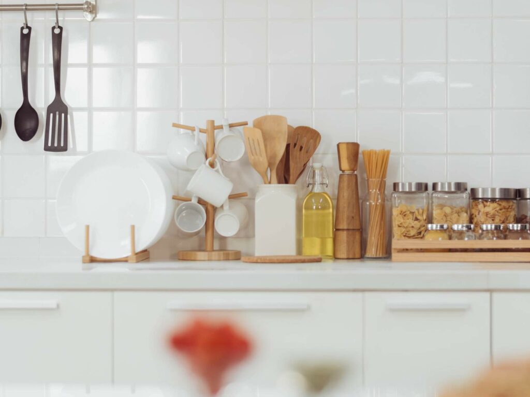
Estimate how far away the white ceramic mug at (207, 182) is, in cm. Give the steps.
Edges: (194, 172), (231, 192)
True span ≈ 9.1 cm
Span in the image = sqrt((231 - 194)^2 + (192 - 172)^2) = 42 px
Focal length ≈ 1190 px
Depth = focal length * true span / span in the image = 1190 * 9.1 / 42 = 257.8 cm
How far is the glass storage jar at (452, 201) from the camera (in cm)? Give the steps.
Edges: (450, 181), (450, 227)
True span ≈ 10.2 cm
Span in the image = 227 - 181 = 46 px
Depth = focal length * true span / span in the image = 1190 * 10.2 / 46 = 263.9 cm
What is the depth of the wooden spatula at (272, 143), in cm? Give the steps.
Edges: (257, 117), (277, 183)
True span ≈ 15.2 cm
Span in the image = sqrt((277 - 257)^2 + (183 - 117)^2) = 69 px
Depth = focal length * true span / span in the image = 1190 * 15.2 / 69 = 262.1 cm
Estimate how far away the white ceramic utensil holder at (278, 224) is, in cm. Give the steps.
Edges: (276, 183), (276, 255)
True span ≈ 15.8 cm
Span in the image = 255 - 183 = 72 px
Depth = focal length * true span / span in the image = 1190 * 15.8 / 72 = 261.1 cm
